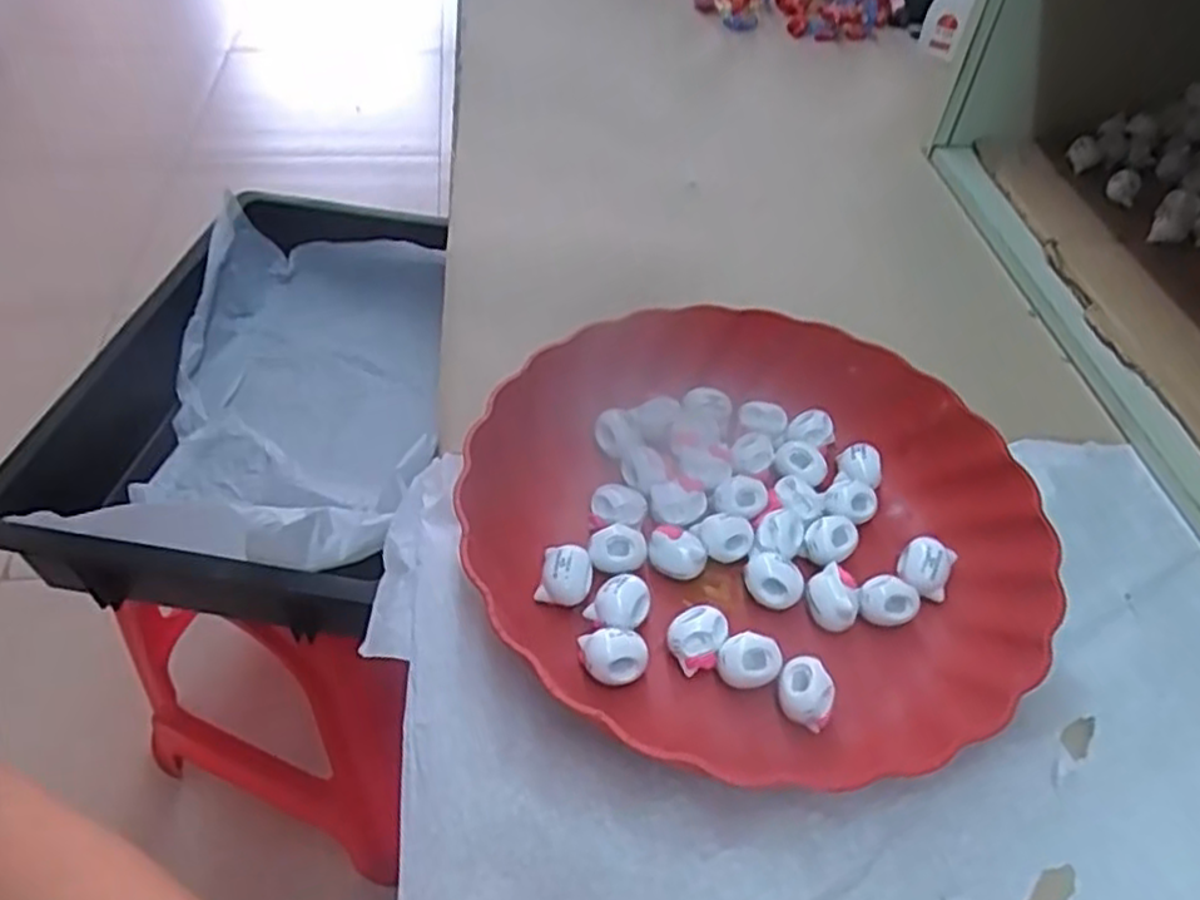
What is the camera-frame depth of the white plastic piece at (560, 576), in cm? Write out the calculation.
Opposite edges: (566, 544), (566, 607)
True size across the line of sight ≈ 2.7 cm
Size in the image = 607 - 544 = 63 px
Focal length ≈ 850 px
Depth = focal length * true size / size in the image = 850 * 2.7 / 63 = 36.4 cm
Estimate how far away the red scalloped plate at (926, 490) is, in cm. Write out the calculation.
Opposite edges: (459, 546), (1059, 546)
True size across the line of sight ≈ 26.6 cm
Size in the image = 1059 - 459 = 600 px
Depth = focal length * true size / size in the image = 850 * 26.6 / 600 = 37.7 cm
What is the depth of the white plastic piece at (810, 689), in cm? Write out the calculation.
Opposite edges: (812, 656), (812, 733)
True size across the line of sight ≈ 3.0 cm
Size in the image = 733 - 656 = 77 px
Depth = focal length * true size / size in the image = 850 * 3.0 / 77 = 33.1 cm
